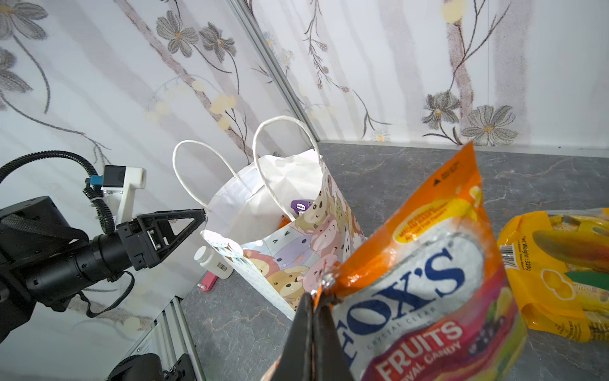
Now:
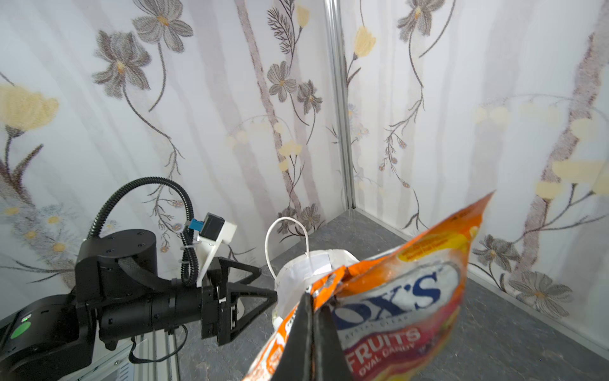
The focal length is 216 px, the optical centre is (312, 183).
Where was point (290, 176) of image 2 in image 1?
[235, 132]
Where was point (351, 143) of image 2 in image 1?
[285, 75]
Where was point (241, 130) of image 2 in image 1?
[158, 101]
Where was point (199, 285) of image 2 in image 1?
[116, 228]
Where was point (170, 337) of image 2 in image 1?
[178, 312]
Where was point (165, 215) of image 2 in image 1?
hidden
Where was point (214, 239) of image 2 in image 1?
[121, 186]
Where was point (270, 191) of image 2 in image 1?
[221, 154]
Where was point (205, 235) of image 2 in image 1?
[108, 184]
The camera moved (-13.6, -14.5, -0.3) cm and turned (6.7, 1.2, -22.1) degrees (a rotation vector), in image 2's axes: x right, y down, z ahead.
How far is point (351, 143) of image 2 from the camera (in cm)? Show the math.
Match in image 1: (285, 75)
Lens distortion: small, but non-square pixels can throw off triangulation
Depth by eye ≈ 82.6 cm
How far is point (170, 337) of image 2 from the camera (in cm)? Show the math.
Match in image 1: (178, 312)
Lens distortion: small, but non-square pixels can throw off triangulation
Depth by eye ≈ 58.4 cm
